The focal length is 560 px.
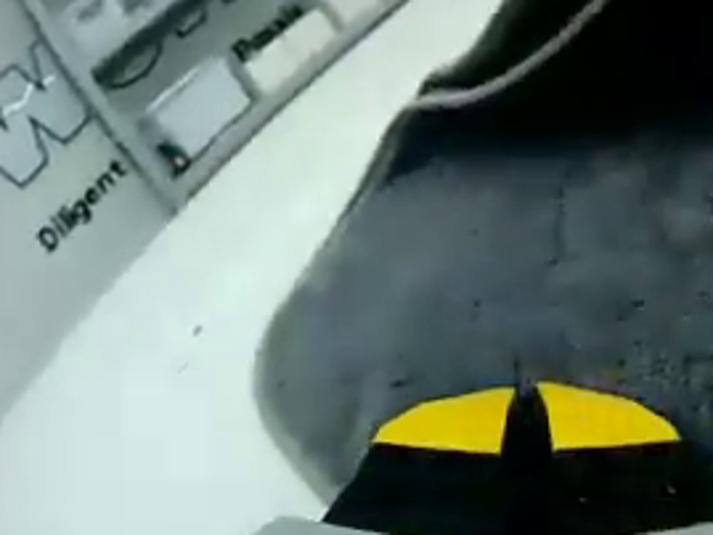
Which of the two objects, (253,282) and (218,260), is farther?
(218,260)

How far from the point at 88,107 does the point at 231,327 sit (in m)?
2.361

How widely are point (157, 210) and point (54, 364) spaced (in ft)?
5.975

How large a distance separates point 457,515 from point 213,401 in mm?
238

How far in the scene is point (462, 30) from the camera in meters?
0.521

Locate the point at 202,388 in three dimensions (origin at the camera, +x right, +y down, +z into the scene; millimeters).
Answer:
(-91, 72, 317)

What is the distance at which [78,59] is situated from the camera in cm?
169.2

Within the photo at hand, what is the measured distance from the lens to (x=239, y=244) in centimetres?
48.1

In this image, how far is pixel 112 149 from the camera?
2.364 m

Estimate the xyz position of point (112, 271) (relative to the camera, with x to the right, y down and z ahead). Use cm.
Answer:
(-112.2, 7.1, 241.6)

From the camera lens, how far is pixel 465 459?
0.091 m

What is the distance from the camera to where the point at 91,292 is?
237.3 cm

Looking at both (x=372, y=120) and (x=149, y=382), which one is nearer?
(x=149, y=382)

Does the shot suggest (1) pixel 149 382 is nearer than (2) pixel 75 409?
Yes

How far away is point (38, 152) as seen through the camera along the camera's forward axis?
221.2 centimetres

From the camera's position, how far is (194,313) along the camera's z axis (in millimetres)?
429

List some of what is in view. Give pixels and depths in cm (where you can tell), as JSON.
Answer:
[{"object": "white table", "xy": [189, 380], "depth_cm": 34.0}, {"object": "pale hem", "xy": [568, 41]}]

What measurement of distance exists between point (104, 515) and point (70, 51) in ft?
5.996
